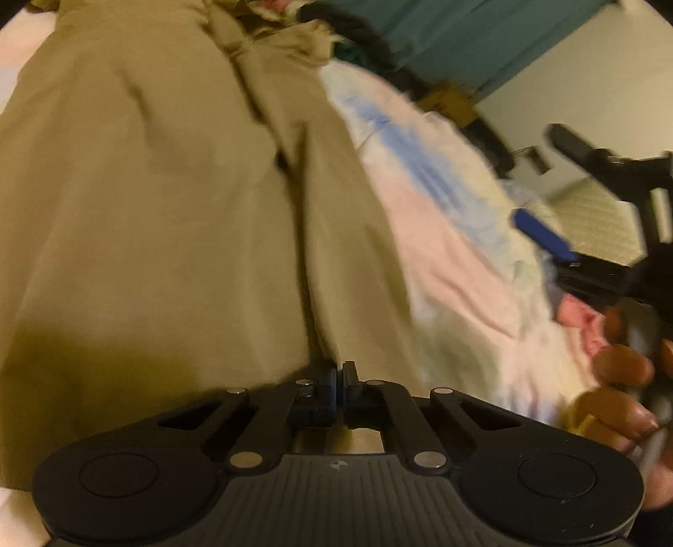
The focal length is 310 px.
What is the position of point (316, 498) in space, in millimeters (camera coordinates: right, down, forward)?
(-4, 40, 49)

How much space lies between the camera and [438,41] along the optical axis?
1.28 metres

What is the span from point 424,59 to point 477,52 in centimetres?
36.1

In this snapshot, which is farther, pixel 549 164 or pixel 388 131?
pixel 549 164

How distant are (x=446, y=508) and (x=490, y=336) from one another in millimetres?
337

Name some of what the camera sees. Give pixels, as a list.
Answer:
- tan garment (160, 202)

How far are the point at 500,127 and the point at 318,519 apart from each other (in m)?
2.16

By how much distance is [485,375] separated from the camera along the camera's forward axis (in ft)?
0.97

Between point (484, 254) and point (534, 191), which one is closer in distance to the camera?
point (484, 254)

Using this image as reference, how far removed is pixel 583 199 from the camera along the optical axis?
1.19 metres

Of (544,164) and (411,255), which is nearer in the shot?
(411,255)

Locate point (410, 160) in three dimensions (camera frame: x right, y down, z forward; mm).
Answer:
(119, -211, 482)

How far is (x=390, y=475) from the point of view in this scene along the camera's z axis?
55 millimetres

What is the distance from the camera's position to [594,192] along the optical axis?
3.736ft

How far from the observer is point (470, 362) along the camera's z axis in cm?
28.8

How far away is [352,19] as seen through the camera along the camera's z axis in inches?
35.68

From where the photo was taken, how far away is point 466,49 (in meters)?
1.32

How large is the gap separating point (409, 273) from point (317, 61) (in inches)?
13.76
